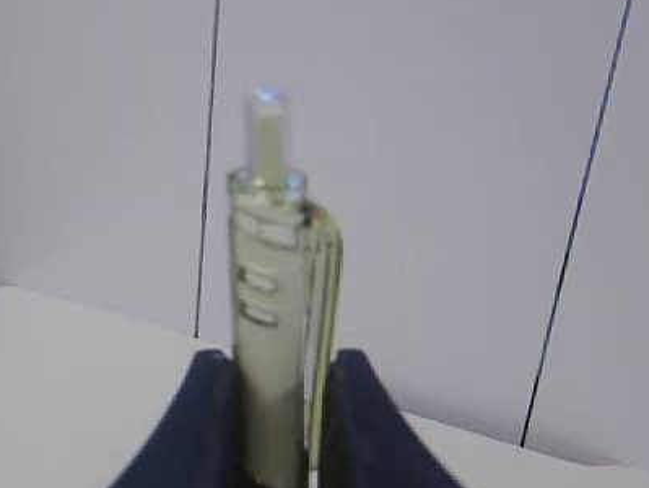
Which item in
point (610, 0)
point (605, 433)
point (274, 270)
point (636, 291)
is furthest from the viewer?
point (605, 433)

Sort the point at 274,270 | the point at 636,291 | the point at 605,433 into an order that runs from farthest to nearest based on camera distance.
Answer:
the point at 605,433 > the point at 636,291 > the point at 274,270

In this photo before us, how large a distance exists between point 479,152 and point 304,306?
71.7 centimetres

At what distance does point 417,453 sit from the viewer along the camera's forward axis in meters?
0.090

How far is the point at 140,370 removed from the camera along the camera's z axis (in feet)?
3.134

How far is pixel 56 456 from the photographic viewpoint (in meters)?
0.794

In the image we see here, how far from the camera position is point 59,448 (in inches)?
31.67

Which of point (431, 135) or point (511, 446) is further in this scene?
point (511, 446)

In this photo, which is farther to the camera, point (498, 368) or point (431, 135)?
point (498, 368)

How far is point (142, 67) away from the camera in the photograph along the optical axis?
0.882 metres

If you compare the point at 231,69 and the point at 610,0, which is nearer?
the point at 610,0

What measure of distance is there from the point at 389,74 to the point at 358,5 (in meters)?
0.074

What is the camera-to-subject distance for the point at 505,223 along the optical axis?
2.677 feet

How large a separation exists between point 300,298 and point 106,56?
0.854 metres

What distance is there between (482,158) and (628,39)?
0.168 meters

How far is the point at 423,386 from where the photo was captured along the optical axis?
916mm

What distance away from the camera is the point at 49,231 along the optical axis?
1012 millimetres

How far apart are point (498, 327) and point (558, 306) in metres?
0.066

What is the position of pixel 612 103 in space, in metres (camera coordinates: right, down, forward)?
(0.262, -0.129, 0.743)

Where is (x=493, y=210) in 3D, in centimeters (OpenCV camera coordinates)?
(17.0, -3.4, 81.5)

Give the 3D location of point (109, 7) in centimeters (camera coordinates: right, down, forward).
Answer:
(-23.9, -26.4, 86.8)

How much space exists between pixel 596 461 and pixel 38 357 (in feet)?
2.111

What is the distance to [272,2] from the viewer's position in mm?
806
